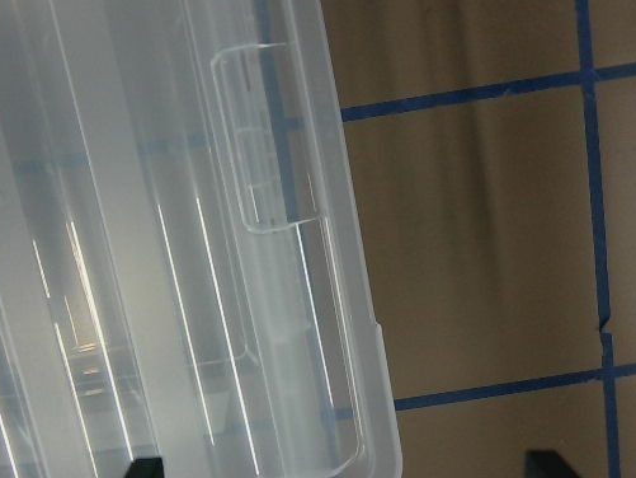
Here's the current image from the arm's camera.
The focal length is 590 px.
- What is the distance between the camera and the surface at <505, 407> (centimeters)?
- approx. 49.7 cm
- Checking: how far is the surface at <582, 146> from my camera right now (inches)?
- approx. 18.4 in
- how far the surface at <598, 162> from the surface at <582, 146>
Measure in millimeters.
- approx. 18 mm
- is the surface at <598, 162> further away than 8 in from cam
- yes
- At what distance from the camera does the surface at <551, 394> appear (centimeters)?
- approx. 49.7 cm
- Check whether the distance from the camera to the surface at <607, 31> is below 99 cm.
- yes
